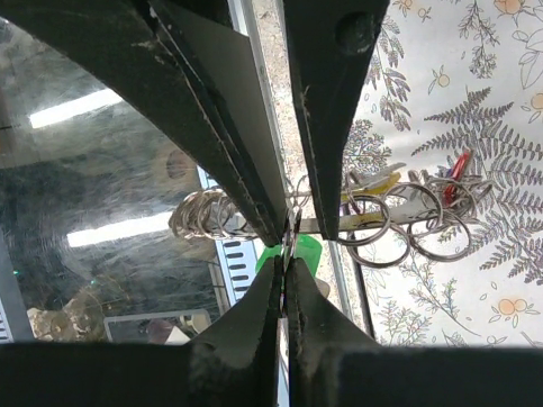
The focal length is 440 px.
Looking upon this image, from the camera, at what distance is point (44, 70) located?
0.469 meters

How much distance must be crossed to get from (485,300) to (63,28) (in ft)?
1.147

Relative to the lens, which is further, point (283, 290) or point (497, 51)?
point (497, 51)

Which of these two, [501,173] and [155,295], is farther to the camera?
[155,295]

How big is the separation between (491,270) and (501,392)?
13.33 inches

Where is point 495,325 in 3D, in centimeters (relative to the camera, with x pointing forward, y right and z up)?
(33.7, 17.6, -9.6)

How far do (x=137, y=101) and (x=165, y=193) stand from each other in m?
0.357

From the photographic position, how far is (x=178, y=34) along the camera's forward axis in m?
0.079

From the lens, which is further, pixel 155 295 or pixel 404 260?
pixel 155 295

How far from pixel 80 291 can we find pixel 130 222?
121mm

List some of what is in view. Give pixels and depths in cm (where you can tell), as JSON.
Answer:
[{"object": "red key", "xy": [458, 166], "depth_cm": 31.8}, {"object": "keyring", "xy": [374, 229]}, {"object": "green key", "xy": [305, 256]}]

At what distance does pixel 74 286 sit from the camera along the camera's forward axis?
0.511 m

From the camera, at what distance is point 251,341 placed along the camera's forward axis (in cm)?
7.8

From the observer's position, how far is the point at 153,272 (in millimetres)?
461

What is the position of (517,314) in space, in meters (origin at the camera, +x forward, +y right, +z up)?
(0.329, 0.190, -0.086)

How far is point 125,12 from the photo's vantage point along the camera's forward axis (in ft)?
0.220

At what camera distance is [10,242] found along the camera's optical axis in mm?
541

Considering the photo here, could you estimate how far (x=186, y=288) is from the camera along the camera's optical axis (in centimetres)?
44.8
